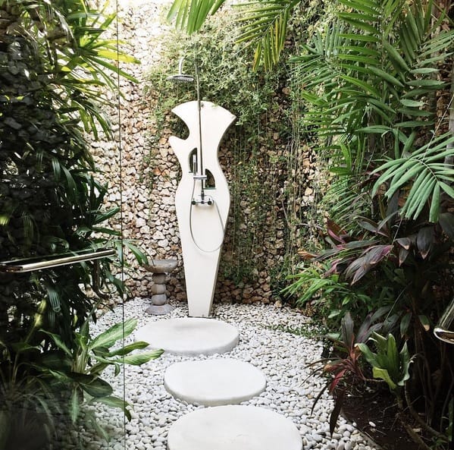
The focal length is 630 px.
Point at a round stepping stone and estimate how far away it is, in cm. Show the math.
Position in the image: (189, 335)
Opposite edges: (136, 334), (237, 338)
Apparent span = sqrt((237 - 136)^2 + (338 - 334)^2) = 101 px
Real span ≈ 75.5 cm
Distance = focal length * real span / apparent span = 630 * 75.5 / 101 = 470.9 cm
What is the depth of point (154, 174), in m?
5.74
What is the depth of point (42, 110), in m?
2.69
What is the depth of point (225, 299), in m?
5.73
